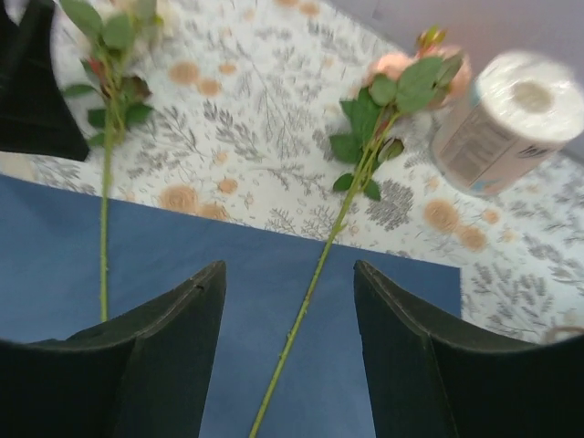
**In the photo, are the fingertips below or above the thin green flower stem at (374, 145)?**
below

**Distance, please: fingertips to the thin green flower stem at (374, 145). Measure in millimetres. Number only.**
293

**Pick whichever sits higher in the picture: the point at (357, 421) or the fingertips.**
the fingertips

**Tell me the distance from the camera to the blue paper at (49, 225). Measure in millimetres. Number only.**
360

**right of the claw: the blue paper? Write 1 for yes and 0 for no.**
0

